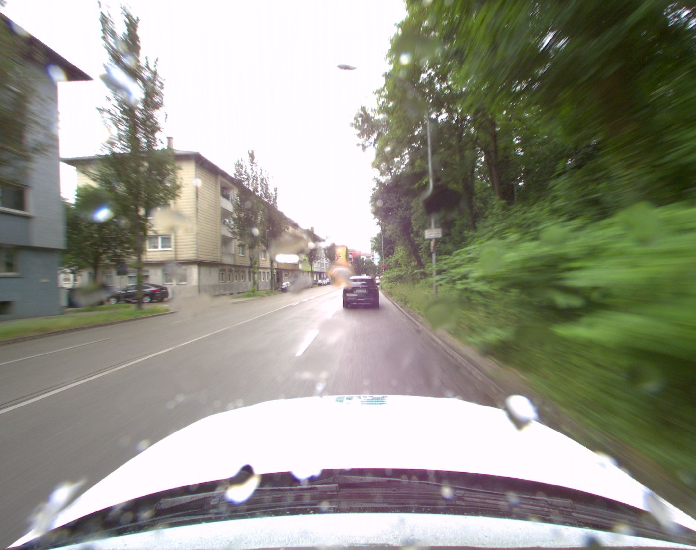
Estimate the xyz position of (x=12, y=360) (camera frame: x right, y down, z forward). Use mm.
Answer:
(-7371, 1852, 7250)

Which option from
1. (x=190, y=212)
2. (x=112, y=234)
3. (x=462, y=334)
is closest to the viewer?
(x=462, y=334)

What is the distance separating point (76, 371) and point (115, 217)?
1698 centimetres

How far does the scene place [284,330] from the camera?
956 cm

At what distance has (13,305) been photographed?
1450 centimetres

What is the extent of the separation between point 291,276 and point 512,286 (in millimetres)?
59601

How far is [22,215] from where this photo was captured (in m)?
14.8

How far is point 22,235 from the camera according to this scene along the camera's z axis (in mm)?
14673

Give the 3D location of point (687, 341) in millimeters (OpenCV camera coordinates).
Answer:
(1869, 360, 1704)

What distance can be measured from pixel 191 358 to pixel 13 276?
14300mm

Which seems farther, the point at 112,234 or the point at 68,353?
the point at 112,234

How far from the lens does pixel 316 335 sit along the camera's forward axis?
8.70 meters

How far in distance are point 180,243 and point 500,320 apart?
98.5 feet

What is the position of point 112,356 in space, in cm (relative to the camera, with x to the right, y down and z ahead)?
(-503, 173, 699)

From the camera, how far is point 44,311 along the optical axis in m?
15.7

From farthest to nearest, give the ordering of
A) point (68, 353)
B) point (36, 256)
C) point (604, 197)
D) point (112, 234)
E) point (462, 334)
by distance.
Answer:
point (112, 234) → point (36, 256) → point (604, 197) → point (68, 353) → point (462, 334)

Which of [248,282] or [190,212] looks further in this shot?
[248,282]

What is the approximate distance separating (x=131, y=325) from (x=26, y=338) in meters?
3.06

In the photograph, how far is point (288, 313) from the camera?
14014 mm

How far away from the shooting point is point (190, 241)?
29.4 m

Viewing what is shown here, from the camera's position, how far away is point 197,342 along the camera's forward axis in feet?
26.8

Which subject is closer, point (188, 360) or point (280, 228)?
point (188, 360)

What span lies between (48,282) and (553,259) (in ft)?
68.6
